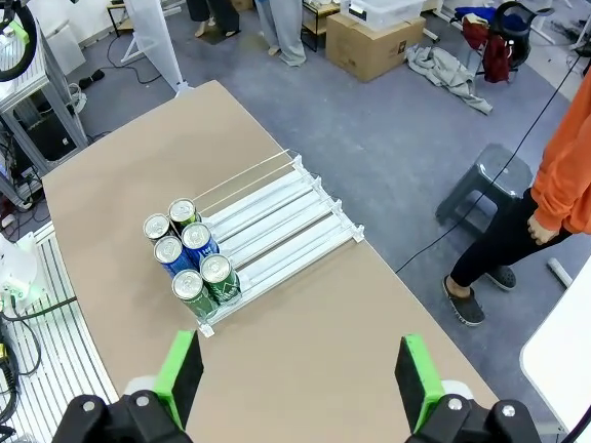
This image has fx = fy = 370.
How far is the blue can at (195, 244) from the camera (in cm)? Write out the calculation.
Actual size ≈ 4.9 cm
Opposite edges: (186, 250), (211, 237)
Apparent size = √((211 − 186)² + (250 − 237)²) = 28 px
Distance from the camera = focal length × actual size ÷ apparent size = 370 × 4.9 ÷ 28 = 64.8 cm
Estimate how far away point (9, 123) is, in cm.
138.2
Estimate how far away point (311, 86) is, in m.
2.253
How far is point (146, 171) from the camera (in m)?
0.870
